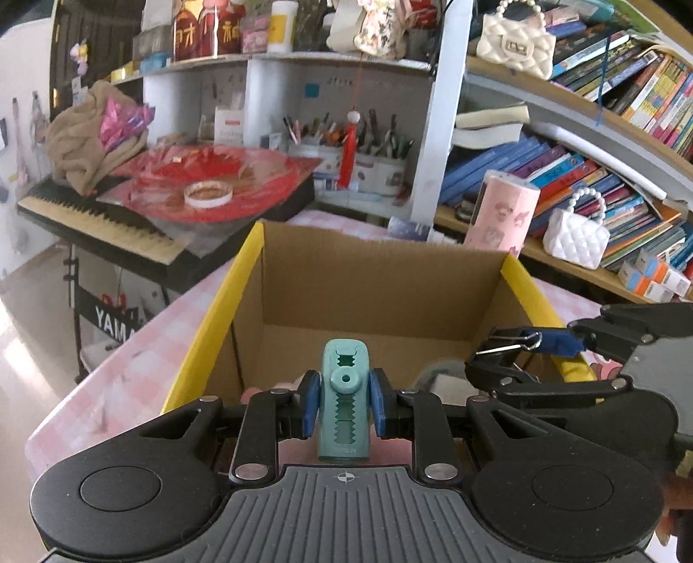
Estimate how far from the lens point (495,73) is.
38.5 cm
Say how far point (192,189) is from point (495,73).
53.1 cm
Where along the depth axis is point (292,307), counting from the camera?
31.6 cm
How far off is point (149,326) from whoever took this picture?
30.3 cm
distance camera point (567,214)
44.5 cm
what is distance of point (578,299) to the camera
46.6 cm
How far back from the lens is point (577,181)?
45.8 cm
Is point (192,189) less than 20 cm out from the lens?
no
